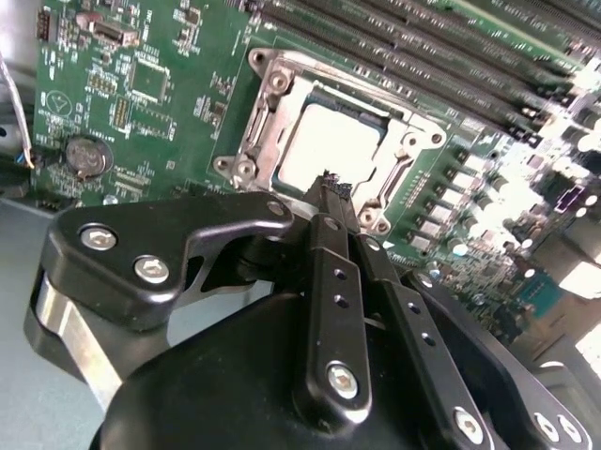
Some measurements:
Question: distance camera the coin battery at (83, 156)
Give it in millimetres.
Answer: approximately 189 mm

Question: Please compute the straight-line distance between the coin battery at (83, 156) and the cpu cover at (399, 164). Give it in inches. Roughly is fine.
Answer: approximately 6 in

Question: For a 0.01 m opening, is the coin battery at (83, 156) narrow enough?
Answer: no

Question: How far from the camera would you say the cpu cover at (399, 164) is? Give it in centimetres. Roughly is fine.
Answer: approximately 19 cm

